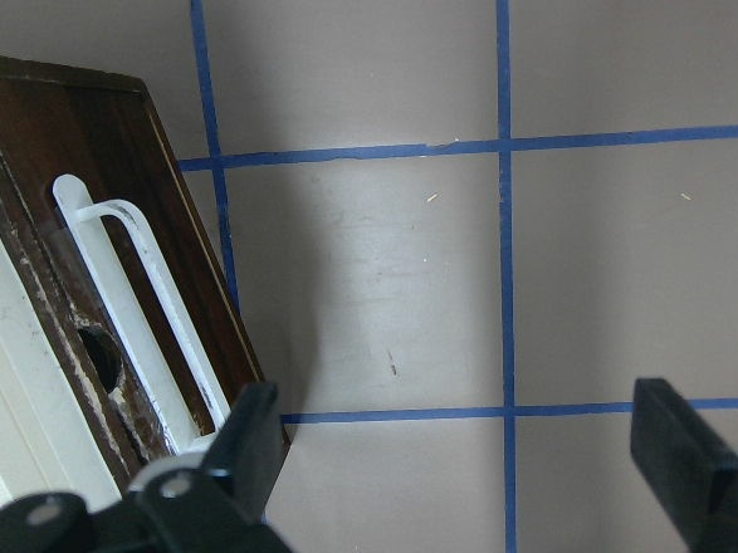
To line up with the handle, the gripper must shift left.
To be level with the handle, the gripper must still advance 175 mm.
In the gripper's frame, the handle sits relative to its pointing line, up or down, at 23 mm up.
